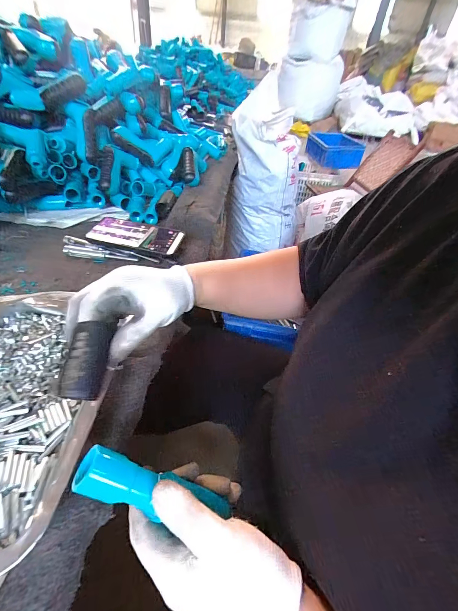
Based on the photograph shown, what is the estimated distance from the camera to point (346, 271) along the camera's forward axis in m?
0.27

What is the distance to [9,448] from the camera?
0.811 ft

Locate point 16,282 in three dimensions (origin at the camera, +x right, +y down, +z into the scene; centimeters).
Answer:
(-32.9, -3.6, 43.7)

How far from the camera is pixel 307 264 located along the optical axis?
0.35 m

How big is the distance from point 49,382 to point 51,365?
1.9 centimetres

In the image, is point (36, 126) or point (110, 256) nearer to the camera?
point (110, 256)

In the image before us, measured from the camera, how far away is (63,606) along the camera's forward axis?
21.4cm

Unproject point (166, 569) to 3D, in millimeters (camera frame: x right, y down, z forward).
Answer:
(-42, 176, 187)

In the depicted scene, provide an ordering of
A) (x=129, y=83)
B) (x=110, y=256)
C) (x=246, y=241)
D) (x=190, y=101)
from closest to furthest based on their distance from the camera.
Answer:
1. (x=110, y=256)
2. (x=129, y=83)
3. (x=246, y=241)
4. (x=190, y=101)

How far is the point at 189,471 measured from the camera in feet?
0.77

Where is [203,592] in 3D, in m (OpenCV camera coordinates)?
(-0.016, 0.182, 0.179)

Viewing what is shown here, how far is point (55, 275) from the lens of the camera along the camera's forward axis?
1.480ft

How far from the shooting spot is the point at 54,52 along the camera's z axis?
67.2 cm

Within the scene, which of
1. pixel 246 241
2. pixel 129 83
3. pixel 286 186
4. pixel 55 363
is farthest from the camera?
pixel 246 241

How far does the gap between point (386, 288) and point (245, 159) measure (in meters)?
0.89

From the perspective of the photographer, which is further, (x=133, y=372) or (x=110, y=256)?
(x=110, y=256)

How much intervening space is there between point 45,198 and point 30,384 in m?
0.49

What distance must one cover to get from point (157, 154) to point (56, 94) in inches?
8.82

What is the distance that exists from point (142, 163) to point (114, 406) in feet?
2.00

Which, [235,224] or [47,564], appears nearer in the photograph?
[47,564]

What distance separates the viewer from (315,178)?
6.972 ft

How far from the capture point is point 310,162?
2388 mm

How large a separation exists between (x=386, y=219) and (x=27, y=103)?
2.441 feet
